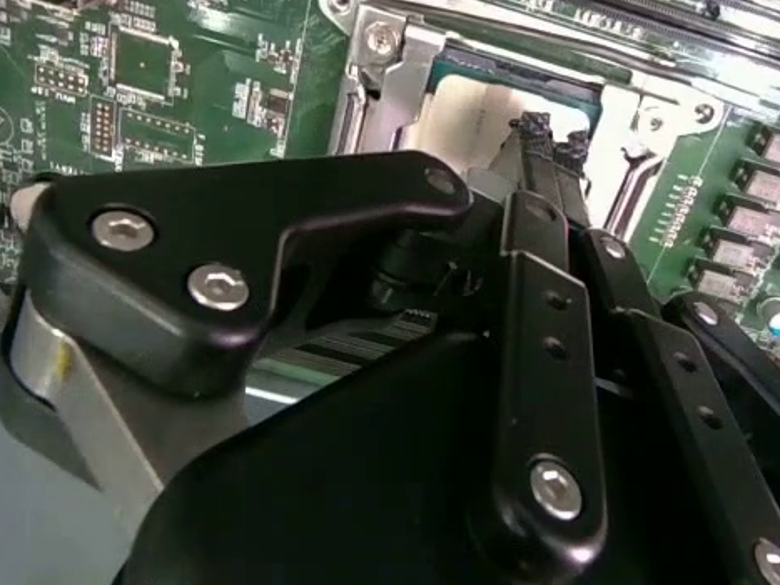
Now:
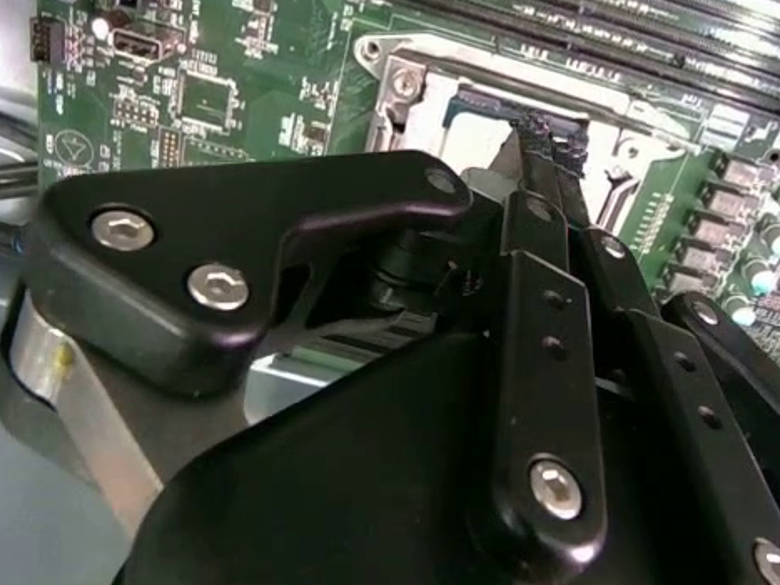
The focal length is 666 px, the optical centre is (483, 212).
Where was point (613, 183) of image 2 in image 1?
[632, 162]
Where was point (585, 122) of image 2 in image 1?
[598, 88]
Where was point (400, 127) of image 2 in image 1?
[374, 94]
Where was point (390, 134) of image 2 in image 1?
[362, 102]
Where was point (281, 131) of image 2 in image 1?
[235, 100]
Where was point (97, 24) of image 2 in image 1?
out of view
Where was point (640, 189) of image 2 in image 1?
[663, 170]
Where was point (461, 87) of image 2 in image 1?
[449, 44]
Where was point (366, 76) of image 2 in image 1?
[334, 31]
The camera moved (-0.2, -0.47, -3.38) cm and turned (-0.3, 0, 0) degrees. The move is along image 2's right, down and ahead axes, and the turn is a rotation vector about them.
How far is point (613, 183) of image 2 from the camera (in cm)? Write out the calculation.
Same point in image 1: (632, 162)
Lens distortion: small
With the camera's turn undone = (632, 162) rotated by (0.3, 0, 0) degrees = (632, 158)
Parallax in y = 158 - 183 = -25 px
Pixels from centre = 158 - 212 = -54 px
Depth = (focal length * move down - pixels from centre * move ahead) / parallax = (666 * (-0.47) - (-54) * (-3.38)) / (-25) = (-313.02 - 182.52) / (-25) = -495.54 / (-25) = 19.8 cm
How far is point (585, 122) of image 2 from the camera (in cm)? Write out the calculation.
Same point in image 1: (598, 88)
Lens distortion: small
With the camera's turn undone = (598, 88) rotated by (0.3, 0, 0) degrees = (598, 84)
Parallax in y = 84 - 122 = -38 px
Pixels from centre = 84 - 212 = -128 px
Depth = (focal length * move down - pixels from centre * move ahead) / parallax = (666 * (-0.47) - (-128) * (-3.38)) / (-38) = (-313.02 - 432.64) / (-38) = -745.66 / (-38) = 19.6 cm
